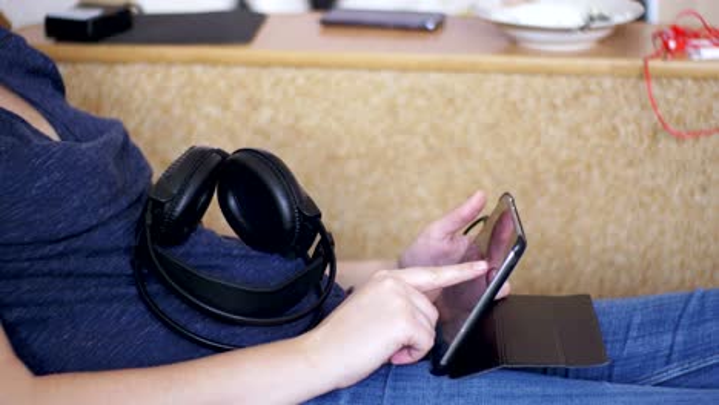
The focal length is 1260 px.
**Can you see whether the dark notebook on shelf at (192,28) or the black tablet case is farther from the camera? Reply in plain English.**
Between the dark notebook on shelf at (192,28) and the black tablet case, the more distant from the lens is the dark notebook on shelf.

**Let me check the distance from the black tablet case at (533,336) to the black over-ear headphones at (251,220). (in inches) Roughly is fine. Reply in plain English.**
The actual distance between the black tablet case at (533,336) and the black over-ear headphones at (251,220) is close to 11 inches.

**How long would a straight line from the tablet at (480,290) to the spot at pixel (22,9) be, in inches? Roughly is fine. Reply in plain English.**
Measured point to point, the tablet at (480,290) and the spot at pixel (22,9) are 35 inches apart.

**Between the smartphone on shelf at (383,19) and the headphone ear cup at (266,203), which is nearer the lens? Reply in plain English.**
The headphone ear cup at (266,203) and the smartphone on shelf at (383,19) differ in depth, and the closer of them is the headphone ear cup.

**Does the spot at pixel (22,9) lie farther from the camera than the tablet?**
yes

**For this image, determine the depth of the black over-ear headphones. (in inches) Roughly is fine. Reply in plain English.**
The scene depth at the black over-ear headphones is 45 inches.

